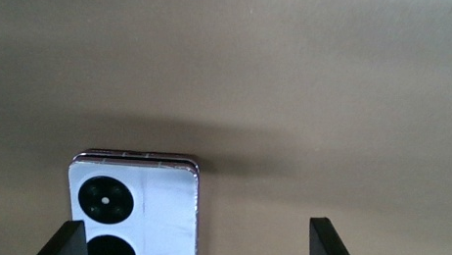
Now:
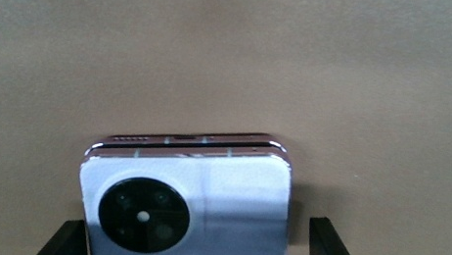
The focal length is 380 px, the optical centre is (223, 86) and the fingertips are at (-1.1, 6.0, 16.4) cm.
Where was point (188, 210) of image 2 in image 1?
[133, 198]
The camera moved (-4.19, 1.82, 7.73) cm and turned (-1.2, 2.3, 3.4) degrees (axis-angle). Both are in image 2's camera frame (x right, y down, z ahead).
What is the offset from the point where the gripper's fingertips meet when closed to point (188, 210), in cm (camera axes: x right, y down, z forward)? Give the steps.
Same point in image 1: (133, 198)
Lens distortion: small
Corrected for the turn = (133, 198) rotated by (1.2, -2.3, -3.4) degrees = (124, 196)
Shift in x = 124 - 188 = -64 px
Pixels from centre = 124 - 223 = -99 px
Depth = (focal length * move right - pixels from centre * move ahead) / shift = (380 * (-4.19) - (-99) * 7.73) / (-64) = (-1592.2 - (-765.27)) / (-64) = -826.93 / (-64) = 12.9 cm
Right of the camera = (x - centre x) * depth / focal length = (188 - 223) * 12.9 / 380 = -1.2 cm
Down from the camera = (y - centre y) * depth / focal length = (210 - 86) * 12.9 / 380 = 4.2 cm
Offset = (right, down, depth) - fingertips = (-1.2, 4.2, 12.9) - (-1.1, 6.0, 16.4) = (-0.1, -1.8, -3.5) cm
Between the fingers? no
